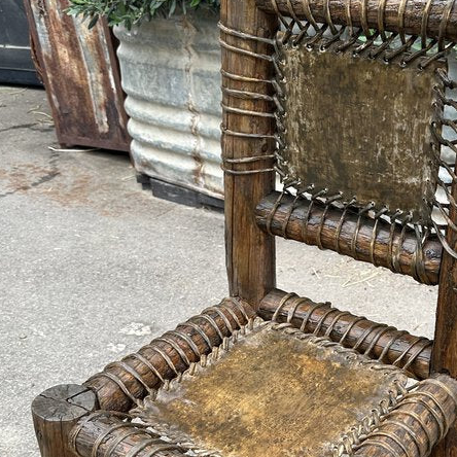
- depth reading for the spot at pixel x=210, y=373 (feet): 5
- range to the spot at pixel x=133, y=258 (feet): 10
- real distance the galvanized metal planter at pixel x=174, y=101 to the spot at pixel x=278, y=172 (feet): 5
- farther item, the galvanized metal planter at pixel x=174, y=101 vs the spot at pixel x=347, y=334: galvanized metal planter at pixel x=174, y=101
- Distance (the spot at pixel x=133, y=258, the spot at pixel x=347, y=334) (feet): 5
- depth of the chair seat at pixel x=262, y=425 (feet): 5
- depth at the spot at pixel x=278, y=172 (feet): 6
